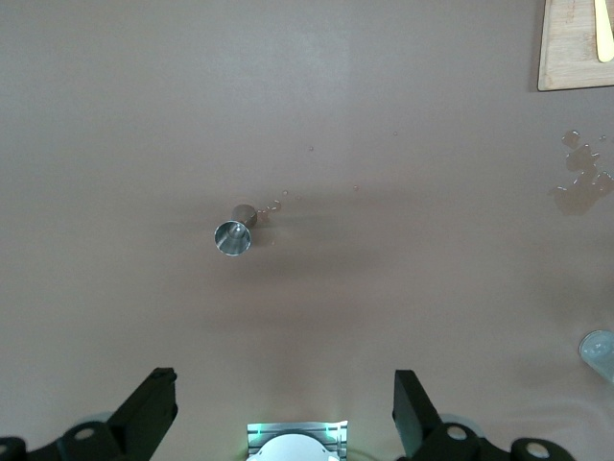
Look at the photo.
How far does the point at (301, 25) lie from the point of view of this shot? No need to be exact.
51 centimeters
How far does the point at (168, 23) lie from the point of view of this shot? No need to be exact.
51 centimeters
How far does the point at (139, 165) lie from the point of view of this shot? No need to be exact.
57 centimeters
How far does the point at (451, 145) lie from the point of view of this shot? No need to be exact.
57 centimeters
